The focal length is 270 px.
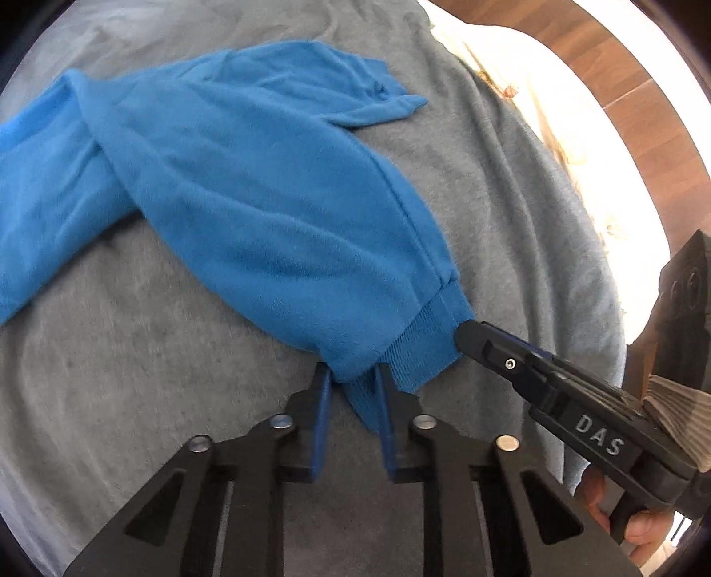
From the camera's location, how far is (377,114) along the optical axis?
185 millimetres

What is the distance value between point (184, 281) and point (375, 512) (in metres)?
0.149

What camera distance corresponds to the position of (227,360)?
10.9 centimetres

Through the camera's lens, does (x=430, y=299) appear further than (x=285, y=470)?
Yes

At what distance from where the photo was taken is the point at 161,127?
0.101 meters

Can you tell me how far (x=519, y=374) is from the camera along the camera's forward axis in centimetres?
9.9

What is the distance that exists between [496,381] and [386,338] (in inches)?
3.21

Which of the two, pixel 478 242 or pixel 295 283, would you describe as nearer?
pixel 295 283

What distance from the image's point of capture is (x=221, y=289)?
0.110 meters

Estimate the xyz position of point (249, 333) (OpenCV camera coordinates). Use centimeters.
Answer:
(-4.5, 1.4, 11.5)

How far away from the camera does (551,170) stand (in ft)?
0.772

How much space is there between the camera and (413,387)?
120 mm

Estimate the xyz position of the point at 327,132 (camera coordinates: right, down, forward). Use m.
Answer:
(-0.013, -0.093, 0.130)

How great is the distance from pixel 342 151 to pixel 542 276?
0.639ft

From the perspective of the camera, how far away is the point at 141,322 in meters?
0.096

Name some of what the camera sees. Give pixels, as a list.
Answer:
- grey blanket (111, 355)

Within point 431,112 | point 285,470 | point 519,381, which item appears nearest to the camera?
point 285,470

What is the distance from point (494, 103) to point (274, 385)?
1.273ft
